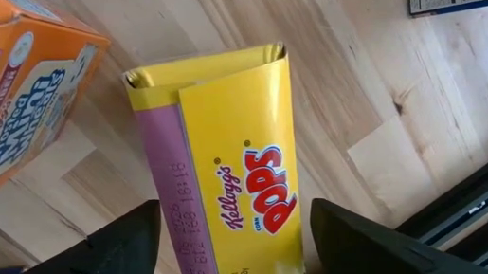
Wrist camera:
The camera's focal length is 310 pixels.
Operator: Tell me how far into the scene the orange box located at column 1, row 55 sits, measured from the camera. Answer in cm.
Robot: 6.7 centimetres
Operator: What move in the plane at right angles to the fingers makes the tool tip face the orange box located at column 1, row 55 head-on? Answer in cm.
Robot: left by 5.7 centimetres, up by 5.3 centimetres
